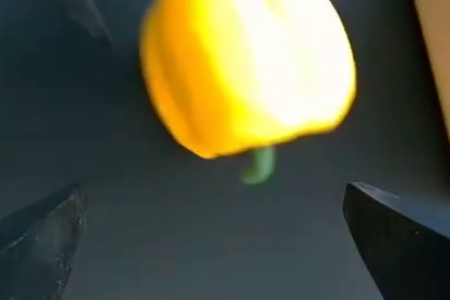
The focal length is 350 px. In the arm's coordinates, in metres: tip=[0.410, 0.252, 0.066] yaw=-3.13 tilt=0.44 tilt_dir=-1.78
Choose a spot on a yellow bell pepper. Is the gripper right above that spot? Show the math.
Yellow bell pepper: at (247, 58)
Going straight down, the gripper lands at: (197, 190)
Gap right in the picture ≈ 0.006 m
Gap up in the picture ≈ 0.046 m
Picture right, in the arm's axes = (cos(yaw), sin(yaw)) = (cos(-3.13), sin(-3.13)) = (-1.000, -0.012)
Picture up, in the arm's axes = (-sin(yaw), cos(yaw)) = (0.012, -1.000)
Move = gap right * picture right + gap up * picture up = 0.006 * (-1.000, -0.012) + 0.046 * (0.012, -1.000) = (-0.005, -0.046) m
New position = tip + move = (0.410, 0.252) + (-0.005, -0.046) = (0.405, 0.206) m
Distance to move = sqrt((-0.005)^2 + (-0.046)^2) = 0.046 m
Lined up (within 0.02 m)? 0.046 >= 0.02, so no
